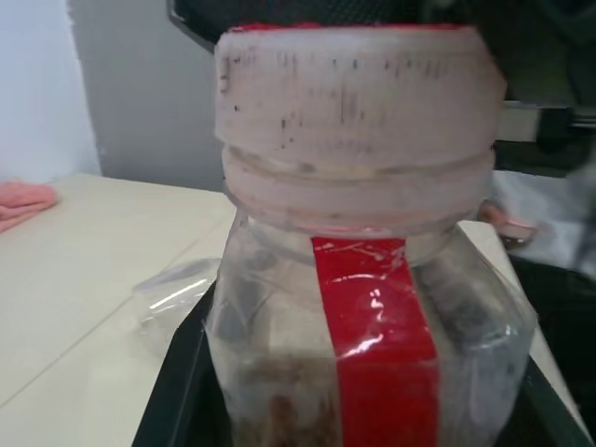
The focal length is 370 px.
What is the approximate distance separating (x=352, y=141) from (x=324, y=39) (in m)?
0.016

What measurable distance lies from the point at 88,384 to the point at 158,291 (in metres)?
0.081

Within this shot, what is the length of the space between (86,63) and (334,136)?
2.675ft

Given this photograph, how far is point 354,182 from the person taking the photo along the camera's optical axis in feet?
0.207

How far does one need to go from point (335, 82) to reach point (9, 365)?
343mm

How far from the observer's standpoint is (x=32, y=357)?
287 millimetres

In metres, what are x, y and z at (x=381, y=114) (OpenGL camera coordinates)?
(0.014, 0.019, -0.061)

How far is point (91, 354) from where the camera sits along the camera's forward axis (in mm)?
291

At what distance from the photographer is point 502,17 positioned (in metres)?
0.051

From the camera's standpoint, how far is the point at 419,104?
0.062 m

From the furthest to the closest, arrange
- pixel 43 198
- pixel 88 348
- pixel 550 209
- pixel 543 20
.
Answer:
1. pixel 550 209
2. pixel 43 198
3. pixel 88 348
4. pixel 543 20

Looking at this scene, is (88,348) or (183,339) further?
(88,348)

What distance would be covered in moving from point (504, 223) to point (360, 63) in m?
0.819

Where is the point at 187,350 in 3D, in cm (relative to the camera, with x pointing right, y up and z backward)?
(-2.0, -2.2, -6.5)

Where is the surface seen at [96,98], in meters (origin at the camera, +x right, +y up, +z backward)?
(-0.401, 0.253, -0.719)

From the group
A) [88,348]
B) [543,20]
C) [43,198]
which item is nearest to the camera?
[543,20]

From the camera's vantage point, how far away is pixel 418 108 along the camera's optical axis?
6.2 cm

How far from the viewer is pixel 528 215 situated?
0.797m

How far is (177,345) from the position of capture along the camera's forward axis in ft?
0.222

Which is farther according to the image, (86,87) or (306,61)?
(86,87)

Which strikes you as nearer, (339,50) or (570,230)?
(339,50)

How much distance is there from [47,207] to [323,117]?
62.7 centimetres

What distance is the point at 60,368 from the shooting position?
0.278 meters
